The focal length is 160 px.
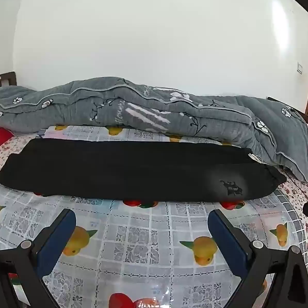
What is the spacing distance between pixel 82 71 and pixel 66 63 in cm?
13.2

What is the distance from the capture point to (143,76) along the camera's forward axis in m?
0.827

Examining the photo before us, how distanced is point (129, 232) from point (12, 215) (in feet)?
0.911

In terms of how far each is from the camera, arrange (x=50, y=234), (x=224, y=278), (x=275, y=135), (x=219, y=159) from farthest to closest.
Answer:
(x=275, y=135) > (x=219, y=159) > (x=224, y=278) > (x=50, y=234)

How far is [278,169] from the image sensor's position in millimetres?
599

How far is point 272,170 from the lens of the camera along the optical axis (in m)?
0.468

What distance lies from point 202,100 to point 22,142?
0.828 meters

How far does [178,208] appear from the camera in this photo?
344 millimetres

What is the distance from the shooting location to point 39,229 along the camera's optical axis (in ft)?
0.751

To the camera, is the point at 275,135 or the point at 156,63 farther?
the point at 156,63

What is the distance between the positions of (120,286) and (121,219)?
0.448ft

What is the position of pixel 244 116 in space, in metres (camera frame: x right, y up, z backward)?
(0.398, 0.172, -0.607)

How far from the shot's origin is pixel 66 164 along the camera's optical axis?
385 millimetres

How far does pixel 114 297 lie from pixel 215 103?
75.4cm

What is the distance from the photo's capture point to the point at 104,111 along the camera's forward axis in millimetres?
620

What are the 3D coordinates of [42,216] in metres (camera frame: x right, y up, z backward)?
(-0.237, -0.130, -0.258)

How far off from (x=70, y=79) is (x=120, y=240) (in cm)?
94.4

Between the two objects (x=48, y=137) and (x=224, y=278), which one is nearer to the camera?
(x=224, y=278)

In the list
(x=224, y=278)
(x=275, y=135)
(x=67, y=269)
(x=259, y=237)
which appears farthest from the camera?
(x=275, y=135)

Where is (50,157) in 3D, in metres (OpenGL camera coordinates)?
(-0.306, -0.006, -0.398)

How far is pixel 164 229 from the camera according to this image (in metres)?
0.289

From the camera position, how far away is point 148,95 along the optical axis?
650 millimetres
